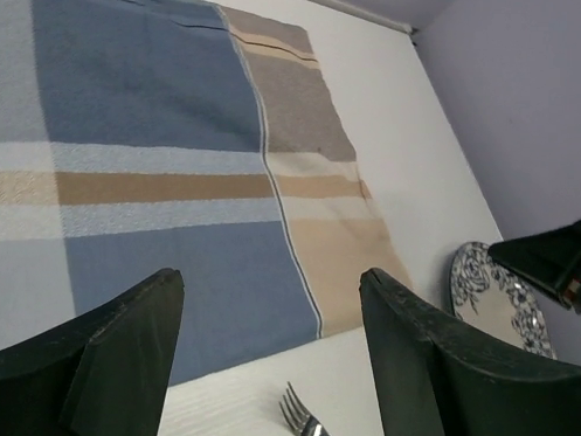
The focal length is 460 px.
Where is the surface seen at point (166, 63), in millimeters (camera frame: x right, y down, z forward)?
(-121, -151, 448)

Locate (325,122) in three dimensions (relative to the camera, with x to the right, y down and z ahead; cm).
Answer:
(4.4, -11.9, 57.1)

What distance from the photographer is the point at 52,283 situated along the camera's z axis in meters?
0.312

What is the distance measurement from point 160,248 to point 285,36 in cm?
36.1

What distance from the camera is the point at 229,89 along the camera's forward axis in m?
0.486

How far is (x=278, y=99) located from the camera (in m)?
0.531

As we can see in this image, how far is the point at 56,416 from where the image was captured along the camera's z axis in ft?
0.231

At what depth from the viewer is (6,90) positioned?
1.134 feet

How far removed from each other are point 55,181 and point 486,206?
0.643m

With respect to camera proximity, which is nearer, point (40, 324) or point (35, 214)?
point (40, 324)

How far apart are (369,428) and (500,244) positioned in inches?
8.63

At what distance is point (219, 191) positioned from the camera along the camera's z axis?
0.430 m

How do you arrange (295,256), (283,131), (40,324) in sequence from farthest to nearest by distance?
1. (283,131)
2. (295,256)
3. (40,324)

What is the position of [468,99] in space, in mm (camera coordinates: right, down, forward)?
(324, -215, 833)

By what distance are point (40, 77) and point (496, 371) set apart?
402 millimetres

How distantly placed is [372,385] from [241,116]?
0.303 meters

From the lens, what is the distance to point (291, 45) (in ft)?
1.960

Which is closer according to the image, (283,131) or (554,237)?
(554,237)

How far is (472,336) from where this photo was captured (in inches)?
3.44

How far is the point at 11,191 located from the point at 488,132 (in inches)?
29.25

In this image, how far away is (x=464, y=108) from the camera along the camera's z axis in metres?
0.837

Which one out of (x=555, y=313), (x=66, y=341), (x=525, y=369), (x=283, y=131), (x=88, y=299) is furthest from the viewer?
(x=555, y=313)

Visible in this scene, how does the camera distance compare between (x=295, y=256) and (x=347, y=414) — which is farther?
(x=295, y=256)
